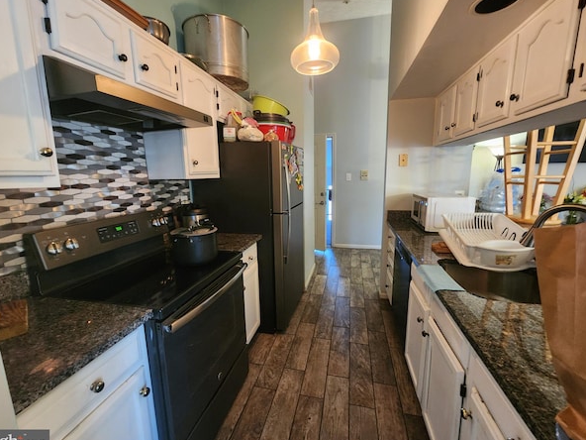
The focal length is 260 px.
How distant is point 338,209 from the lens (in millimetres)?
4551

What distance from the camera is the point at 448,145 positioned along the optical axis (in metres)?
2.35

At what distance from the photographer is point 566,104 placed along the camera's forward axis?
981 mm

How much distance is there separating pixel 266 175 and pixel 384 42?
3.46m

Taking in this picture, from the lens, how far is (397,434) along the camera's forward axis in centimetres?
142

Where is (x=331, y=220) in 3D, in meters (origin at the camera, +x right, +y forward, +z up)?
(0.68, 4.67, -0.01)

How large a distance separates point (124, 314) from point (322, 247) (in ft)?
12.5

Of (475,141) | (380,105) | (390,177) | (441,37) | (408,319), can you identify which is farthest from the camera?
(380,105)

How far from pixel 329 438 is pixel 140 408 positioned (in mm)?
995

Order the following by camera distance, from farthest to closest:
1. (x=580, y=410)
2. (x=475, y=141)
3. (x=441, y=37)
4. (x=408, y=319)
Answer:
1. (x=475, y=141)
2. (x=408, y=319)
3. (x=441, y=37)
4. (x=580, y=410)

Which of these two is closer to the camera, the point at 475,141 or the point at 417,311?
the point at 417,311

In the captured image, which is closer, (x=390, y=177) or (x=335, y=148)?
(x=390, y=177)

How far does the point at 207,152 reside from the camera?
1.86 metres

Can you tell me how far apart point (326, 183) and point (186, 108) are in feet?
10.8

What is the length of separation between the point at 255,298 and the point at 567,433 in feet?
5.96

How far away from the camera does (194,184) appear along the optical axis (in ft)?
7.03

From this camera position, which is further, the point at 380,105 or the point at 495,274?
the point at 380,105

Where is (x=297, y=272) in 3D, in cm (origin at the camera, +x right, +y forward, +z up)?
(4, 262, -52)

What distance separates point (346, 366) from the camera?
75.1 inches

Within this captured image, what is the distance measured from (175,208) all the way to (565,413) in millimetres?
2070

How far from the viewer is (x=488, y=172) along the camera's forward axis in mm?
2696

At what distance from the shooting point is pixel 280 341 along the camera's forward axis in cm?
219

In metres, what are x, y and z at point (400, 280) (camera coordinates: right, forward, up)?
(0.83, 2.04, -0.47)
